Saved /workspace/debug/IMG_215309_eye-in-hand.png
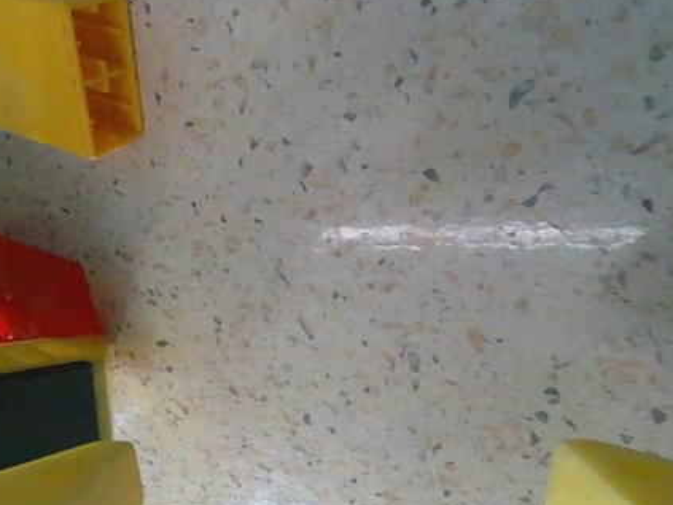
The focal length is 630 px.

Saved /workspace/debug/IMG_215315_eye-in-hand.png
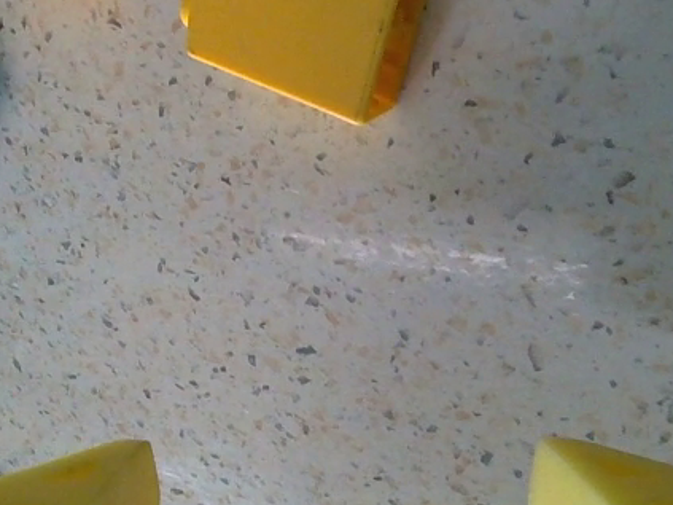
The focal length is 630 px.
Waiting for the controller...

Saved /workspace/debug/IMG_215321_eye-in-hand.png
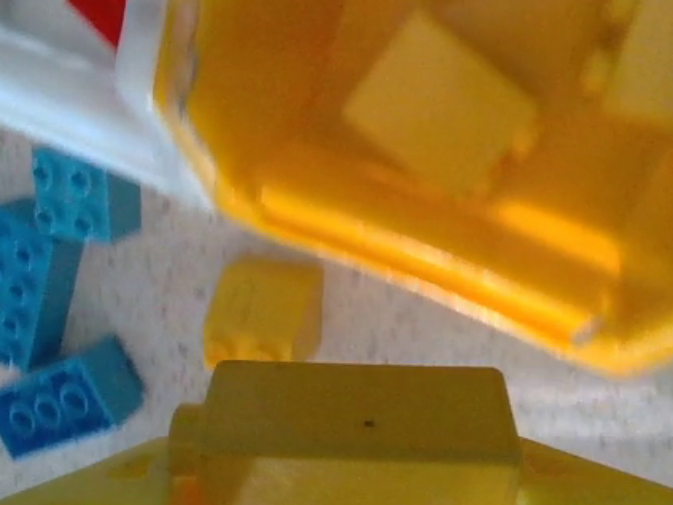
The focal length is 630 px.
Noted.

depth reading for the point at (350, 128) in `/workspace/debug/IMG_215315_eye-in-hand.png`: 12.4 centimetres
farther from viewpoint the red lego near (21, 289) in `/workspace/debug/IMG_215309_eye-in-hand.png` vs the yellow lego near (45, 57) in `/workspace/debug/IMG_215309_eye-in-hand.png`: the red lego
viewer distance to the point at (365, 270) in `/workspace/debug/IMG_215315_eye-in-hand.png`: 13.6 centimetres
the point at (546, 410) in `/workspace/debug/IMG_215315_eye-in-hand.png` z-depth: 12.9 centimetres
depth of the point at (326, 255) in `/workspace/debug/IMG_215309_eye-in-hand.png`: 13.0 centimetres
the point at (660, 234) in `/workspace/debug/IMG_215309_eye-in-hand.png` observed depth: 9.5 centimetres
